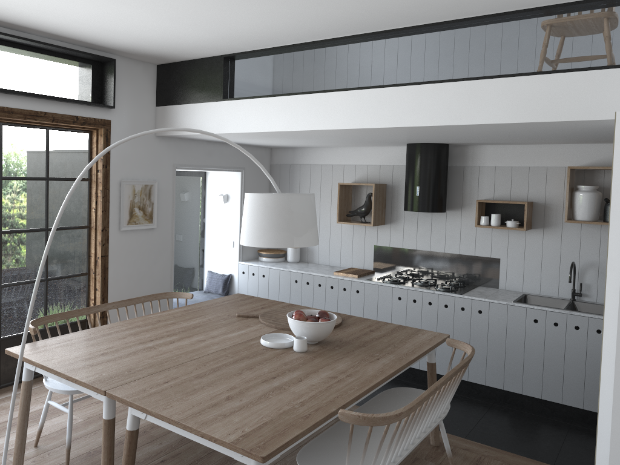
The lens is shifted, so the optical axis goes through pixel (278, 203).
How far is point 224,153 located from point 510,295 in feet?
10.9

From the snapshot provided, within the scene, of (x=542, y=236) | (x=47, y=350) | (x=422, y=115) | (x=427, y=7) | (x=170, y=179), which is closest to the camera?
(x=47, y=350)

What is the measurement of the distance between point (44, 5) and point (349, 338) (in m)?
2.93

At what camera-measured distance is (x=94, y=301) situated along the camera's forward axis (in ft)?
16.1

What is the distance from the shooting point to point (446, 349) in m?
4.96

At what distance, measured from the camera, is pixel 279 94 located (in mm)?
4389

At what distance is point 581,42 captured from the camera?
125 inches

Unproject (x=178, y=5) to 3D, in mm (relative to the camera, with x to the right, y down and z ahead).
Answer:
(-647, -1263, 3412)

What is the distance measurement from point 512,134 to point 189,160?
317 cm

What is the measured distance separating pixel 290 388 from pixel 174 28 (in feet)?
8.85

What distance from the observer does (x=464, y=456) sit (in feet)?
11.4

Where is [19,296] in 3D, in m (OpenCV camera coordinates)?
(-2.14, 0.77, 4.41)

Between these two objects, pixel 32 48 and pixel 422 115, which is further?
pixel 32 48

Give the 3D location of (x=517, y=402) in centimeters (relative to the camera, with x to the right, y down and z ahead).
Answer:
(206, 171, 461)

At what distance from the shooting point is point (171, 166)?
5.49m

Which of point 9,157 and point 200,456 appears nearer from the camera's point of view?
point 200,456

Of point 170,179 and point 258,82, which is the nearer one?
point 258,82

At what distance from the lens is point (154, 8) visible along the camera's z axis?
11.4 feet

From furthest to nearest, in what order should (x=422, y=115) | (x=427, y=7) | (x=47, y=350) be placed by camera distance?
(x=422, y=115), (x=427, y=7), (x=47, y=350)

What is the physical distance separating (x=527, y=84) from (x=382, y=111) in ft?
3.18

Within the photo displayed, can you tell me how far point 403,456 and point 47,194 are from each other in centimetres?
351

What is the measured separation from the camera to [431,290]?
505 cm

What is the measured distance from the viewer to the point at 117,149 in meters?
4.95
